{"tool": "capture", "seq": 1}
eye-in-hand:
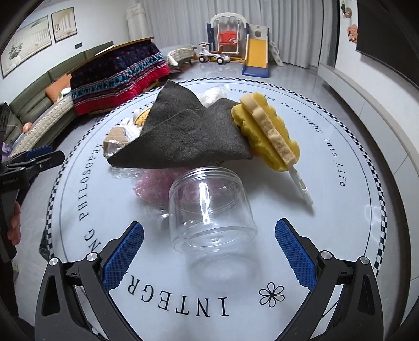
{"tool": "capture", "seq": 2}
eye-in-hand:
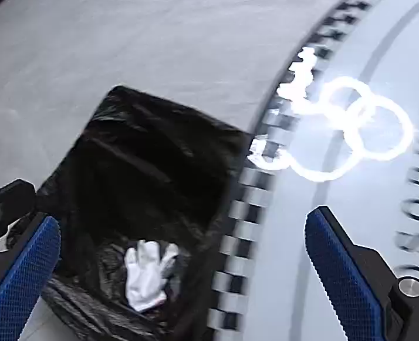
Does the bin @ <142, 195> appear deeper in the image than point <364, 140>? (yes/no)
Yes.

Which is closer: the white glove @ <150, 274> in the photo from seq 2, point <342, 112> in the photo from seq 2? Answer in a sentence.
The nearer one is point <342, 112> in the photo from seq 2.

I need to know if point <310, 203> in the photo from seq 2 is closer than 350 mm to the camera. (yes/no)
Yes.

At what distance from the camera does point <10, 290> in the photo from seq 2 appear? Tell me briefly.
76 mm.

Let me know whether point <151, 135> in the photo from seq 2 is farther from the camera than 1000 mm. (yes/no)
No.

